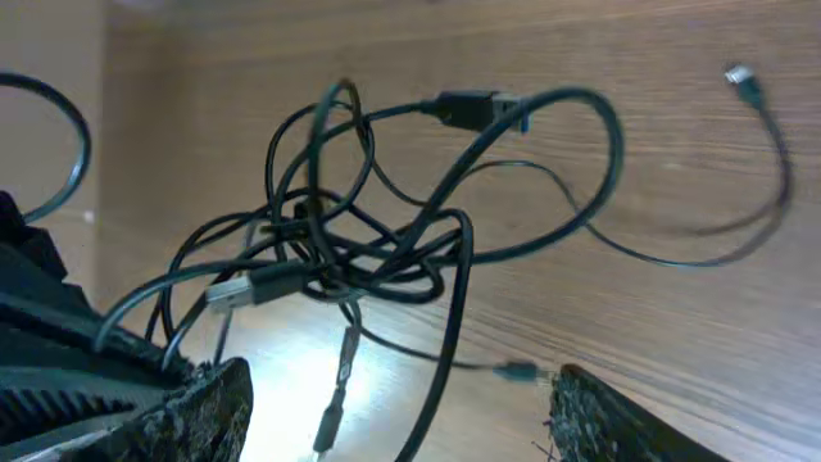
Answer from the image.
> Give me the side offset to the small connector @ (275, 281), measured from the fingertips.
a: right: 4.6 cm
b: left: 4.6 cm
b: left: 4.6 cm
> Estimate the camera's range to the small connector @ (275, 281).
a: 14.5 cm
b: 7.9 cm
a: 14.5 cm
